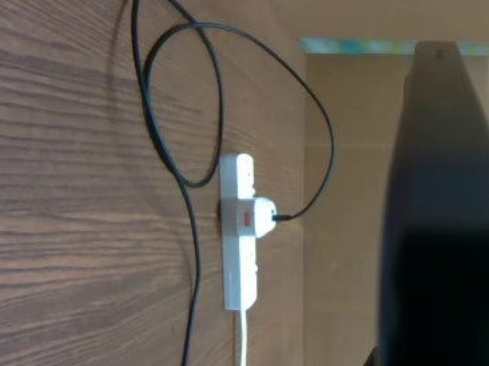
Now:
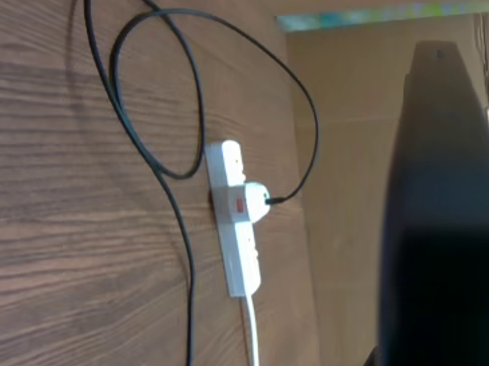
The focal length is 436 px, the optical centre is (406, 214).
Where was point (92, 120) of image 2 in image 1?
[121, 123]
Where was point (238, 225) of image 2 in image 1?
[242, 238]
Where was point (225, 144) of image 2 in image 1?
[239, 157]
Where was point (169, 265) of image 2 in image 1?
[171, 272]
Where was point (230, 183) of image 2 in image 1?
[240, 196]
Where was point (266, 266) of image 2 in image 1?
[263, 282]
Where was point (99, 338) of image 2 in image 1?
[96, 340]
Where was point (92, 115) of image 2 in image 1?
[122, 118]
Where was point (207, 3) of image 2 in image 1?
[239, 20]
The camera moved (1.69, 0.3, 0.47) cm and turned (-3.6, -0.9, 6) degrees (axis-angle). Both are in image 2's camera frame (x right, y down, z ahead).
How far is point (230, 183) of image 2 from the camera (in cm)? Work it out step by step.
In image 1: (240, 196)
Lens distortion: small
Corrected for the turn = (240, 196) rotated by (3.6, 0.9, -6) degrees = (245, 186)
Disparity in x = 245 - 230 = 15 px
Pixels from centre = 245 - 406 = -161 px
Depth = (focal length * move right - pixels from centre * move ahead) / disparity = (436 * 1.69 - (-161) * 0.47) / 15 = (736.84 - (-75.67)) / 15 = 812.51 / 15 = 54.2 cm
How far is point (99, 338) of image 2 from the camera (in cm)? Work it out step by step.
In image 1: (96, 340)
Lens distortion: small
Corrected for the turn = (96, 340) rotated by (3.6, 0.9, -6) degrees = (125, 340)
Disparity in x = 125 - 99 = 26 px
Pixels from centre = 125 - 406 = -281 px
Depth = (focal length * move right - pixels from centre * move ahead) / disparity = (436 * 1.69 - (-281) * 0.47) / 26 = (736.84 - (-132.07)) / 26 = 868.91 / 26 = 33.4 cm
